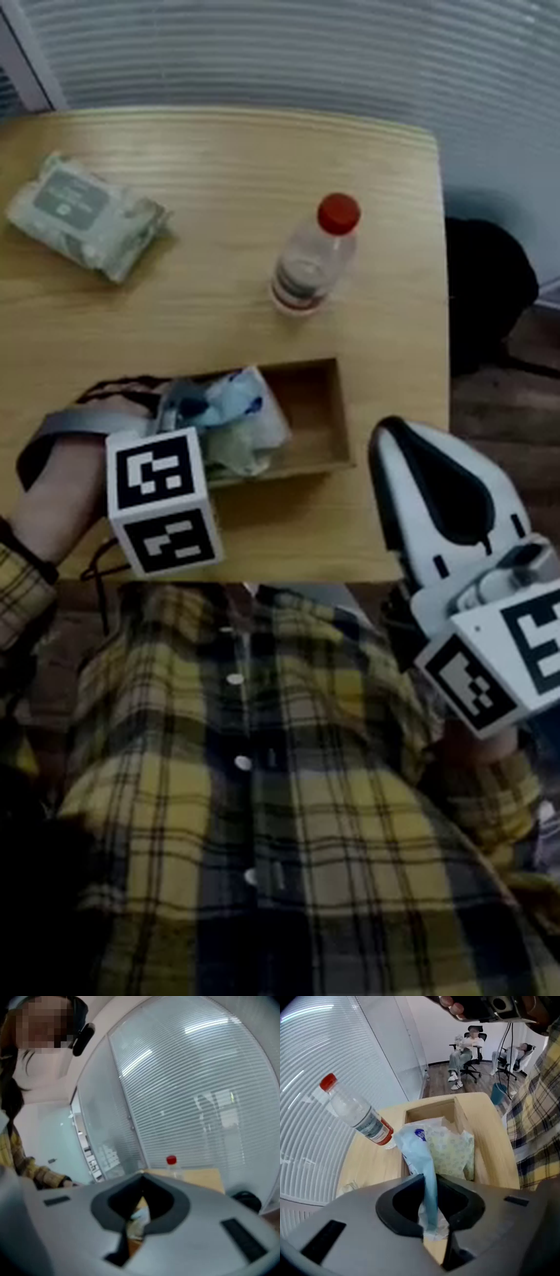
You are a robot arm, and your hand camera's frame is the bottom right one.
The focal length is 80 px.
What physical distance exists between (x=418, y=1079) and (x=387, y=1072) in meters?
0.88

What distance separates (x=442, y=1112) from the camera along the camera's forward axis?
0.17 metres

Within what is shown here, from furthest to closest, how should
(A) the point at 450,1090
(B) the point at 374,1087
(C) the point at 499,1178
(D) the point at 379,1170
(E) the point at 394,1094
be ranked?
(A) the point at 450,1090 → (E) the point at 394,1094 → (B) the point at 374,1087 → (D) the point at 379,1170 → (C) the point at 499,1178

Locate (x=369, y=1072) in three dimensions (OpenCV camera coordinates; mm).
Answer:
(-346, -420, 433)

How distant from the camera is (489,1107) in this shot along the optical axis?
0.642 ft

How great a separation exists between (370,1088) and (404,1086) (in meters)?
0.49

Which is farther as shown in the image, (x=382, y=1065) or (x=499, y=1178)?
(x=382, y=1065)

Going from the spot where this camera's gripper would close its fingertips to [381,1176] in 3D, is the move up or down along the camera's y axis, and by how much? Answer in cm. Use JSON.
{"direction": "down", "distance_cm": 5.8}

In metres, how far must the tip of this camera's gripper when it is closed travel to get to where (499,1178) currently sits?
0.15

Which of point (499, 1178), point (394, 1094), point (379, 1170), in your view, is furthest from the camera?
point (394, 1094)

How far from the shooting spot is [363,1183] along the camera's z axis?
0.684 ft

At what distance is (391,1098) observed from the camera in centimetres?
67.5

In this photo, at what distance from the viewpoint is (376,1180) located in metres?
0.20

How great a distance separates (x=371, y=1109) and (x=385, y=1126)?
52 mm

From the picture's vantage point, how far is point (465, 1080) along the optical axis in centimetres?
136.1

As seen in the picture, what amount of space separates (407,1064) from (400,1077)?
1.141 feet

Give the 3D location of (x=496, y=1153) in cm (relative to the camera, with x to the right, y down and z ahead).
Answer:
(17.1, 4.1, 13.9)

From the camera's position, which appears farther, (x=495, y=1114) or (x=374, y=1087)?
(x=374, y=1087)

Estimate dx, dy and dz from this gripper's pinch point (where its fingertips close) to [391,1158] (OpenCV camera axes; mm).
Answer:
(-98, 12, 115)

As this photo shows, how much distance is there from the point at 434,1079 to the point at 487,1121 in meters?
2.03

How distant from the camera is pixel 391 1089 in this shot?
66.3 cm

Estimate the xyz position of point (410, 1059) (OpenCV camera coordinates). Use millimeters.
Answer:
(-173, -1117, 941)

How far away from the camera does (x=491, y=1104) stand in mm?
198

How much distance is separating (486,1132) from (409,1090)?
104.4cm

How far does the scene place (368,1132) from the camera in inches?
6.64

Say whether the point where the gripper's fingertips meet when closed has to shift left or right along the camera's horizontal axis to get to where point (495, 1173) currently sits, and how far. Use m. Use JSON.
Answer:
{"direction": "right", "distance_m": 0.136}

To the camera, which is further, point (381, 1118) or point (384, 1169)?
point (384, 1169)
